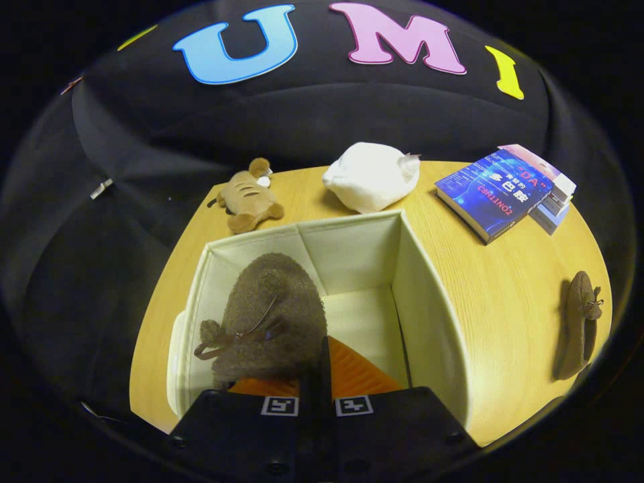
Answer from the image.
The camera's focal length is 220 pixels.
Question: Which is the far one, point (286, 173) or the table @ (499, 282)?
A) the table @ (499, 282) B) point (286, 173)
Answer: B)

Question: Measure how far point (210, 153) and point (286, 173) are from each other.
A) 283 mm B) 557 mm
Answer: A)

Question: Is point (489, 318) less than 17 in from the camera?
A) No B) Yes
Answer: B)

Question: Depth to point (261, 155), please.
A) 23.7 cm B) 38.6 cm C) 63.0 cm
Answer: C)

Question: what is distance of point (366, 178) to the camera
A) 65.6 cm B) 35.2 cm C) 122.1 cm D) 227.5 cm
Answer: B)

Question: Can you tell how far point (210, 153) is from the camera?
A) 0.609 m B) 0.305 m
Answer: A)

